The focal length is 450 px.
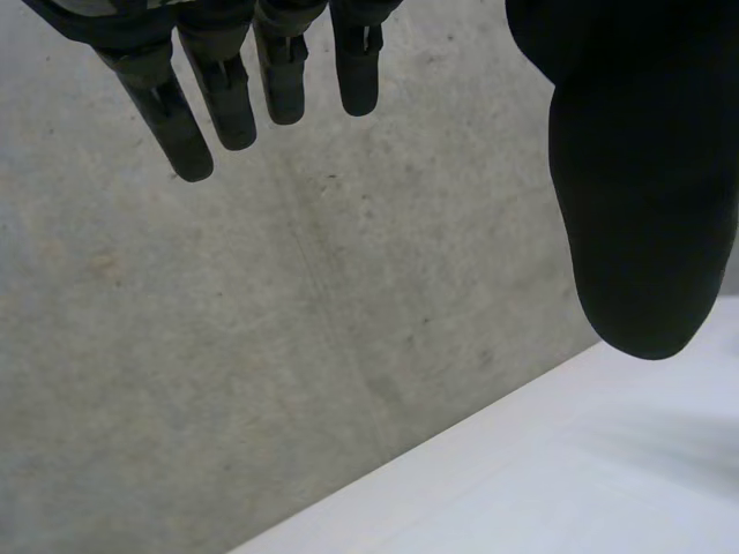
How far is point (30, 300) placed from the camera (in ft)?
1.767

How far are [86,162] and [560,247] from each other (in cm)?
74.8

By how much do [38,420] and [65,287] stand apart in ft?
0.523

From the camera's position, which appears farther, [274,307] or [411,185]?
[411,185]

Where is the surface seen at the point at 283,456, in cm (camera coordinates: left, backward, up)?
(12.0, -62.1, -24.2)

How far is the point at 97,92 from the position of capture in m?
0.581

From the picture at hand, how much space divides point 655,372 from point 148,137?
0.754 m

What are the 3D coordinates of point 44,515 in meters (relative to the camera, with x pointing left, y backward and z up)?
(0.381, -0.526, -0.275)

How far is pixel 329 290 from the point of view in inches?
26.13

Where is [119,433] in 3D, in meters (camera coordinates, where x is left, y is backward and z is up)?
(0.312, -0.558, -0.190)

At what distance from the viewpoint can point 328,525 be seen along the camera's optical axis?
0.553 meters

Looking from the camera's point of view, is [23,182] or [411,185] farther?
[411,185]

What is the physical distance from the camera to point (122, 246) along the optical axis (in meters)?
0.577

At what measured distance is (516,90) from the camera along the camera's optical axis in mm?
810

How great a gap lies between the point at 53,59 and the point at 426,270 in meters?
0.576

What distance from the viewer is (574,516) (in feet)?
1.316

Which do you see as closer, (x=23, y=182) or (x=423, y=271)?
(x=23, y=182)

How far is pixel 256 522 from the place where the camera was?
0.602m

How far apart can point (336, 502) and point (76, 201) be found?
0.513m

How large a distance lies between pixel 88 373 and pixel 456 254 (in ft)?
1.787

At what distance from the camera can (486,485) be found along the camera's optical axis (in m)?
0.504
